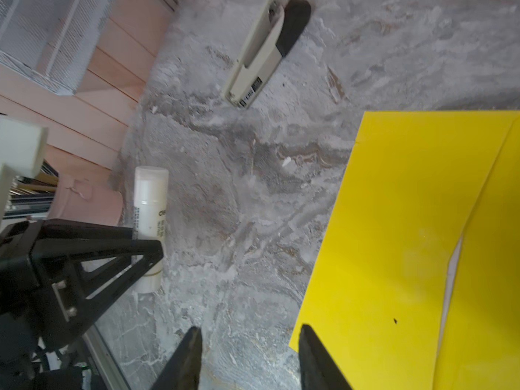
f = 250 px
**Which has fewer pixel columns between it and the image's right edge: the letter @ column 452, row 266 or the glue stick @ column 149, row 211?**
the letter

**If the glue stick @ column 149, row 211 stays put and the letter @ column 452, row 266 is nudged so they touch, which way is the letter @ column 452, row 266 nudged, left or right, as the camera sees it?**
left

